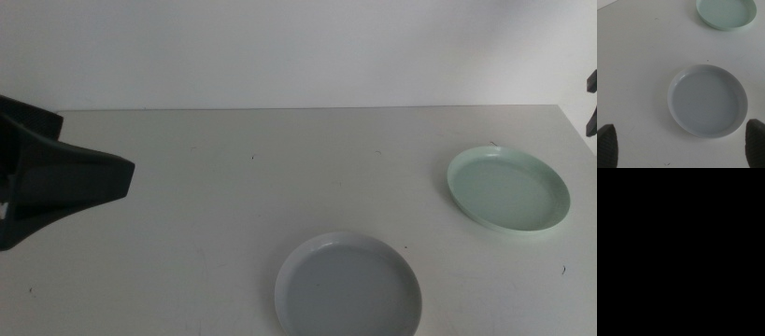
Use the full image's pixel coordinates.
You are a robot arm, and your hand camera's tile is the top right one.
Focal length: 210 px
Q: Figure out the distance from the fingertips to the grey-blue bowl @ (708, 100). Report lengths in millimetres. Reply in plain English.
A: Distance from the fingertips to the grey-blue bowl @ (708, 100): 395 mm.
